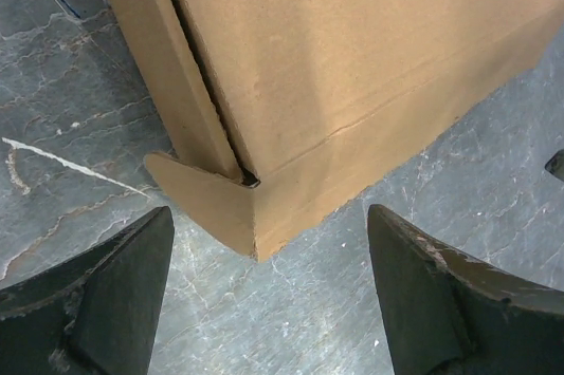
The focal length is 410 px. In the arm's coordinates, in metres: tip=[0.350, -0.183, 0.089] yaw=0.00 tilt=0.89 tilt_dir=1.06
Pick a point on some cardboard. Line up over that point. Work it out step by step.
Cardboard: pixel (310, 44)
Where the gripper would land: (251, 208)
Offset right in the picture ~ 0.022 m
Offset up in the picture ~ 0.061 m
Picture right, in the arm's axes = (cos(yaw), sin(yaw)) = (cos(0.00), sin(0.00)) = (1.000, 0.000)
Picture up, in the arm's axes = (-sin(yaw), cos(yaw)) = (0.000, 1.000)
Move = offset right * picture right + offset up * picture up = 0.022 * (1.000, 0.000) + 0.061 * (0.000, 1.000) = (0.022, 0.061) m
Target = tip + move = (0.350, -0.183) + (0.022, 0.061) = (0.372, -0.122) m
Length of the move = sqrt(0.022**2 + 0.061**2) = 0.065 m
Lined up before the move (within 0.02 m)? 0.065 >= 0.02, so no
